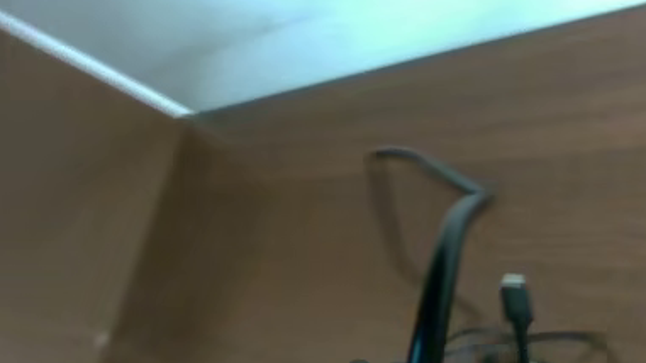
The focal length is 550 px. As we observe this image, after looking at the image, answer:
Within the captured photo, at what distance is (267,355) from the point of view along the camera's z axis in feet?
2.19

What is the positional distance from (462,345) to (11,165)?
740 millimetres

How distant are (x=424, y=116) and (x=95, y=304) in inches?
25.62

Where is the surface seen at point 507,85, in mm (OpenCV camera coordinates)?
(197, -102, 567)

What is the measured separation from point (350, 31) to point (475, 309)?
36.9cm

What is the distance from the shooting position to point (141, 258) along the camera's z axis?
3.238 ft

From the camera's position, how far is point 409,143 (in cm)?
63.7

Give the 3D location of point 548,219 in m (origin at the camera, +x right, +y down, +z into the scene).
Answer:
(0.203, 0.034, 0.475)

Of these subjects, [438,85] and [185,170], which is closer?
[438,85]

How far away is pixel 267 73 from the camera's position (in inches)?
33.07

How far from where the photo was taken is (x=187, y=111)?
3.519 feet

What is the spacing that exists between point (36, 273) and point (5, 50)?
346 millimetres

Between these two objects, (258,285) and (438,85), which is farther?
(258,285)

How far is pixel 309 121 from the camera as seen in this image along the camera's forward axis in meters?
0.80

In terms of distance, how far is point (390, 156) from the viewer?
2.137 ft

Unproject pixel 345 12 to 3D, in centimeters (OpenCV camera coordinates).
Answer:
(2.8, -19.6, 64.2)

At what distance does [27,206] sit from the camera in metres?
0.90

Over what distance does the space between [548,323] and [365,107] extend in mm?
379

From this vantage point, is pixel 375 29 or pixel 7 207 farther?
pixel 7 207

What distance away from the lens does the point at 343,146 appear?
72.1 centimetres

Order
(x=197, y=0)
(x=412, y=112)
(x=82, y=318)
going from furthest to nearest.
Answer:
1. (x=82, y=318)
2. (x=197, y=0)
3. (x=412, y=112)

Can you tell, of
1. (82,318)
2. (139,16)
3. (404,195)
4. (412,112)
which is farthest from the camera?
(82,318)

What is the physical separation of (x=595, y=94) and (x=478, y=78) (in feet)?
0.46
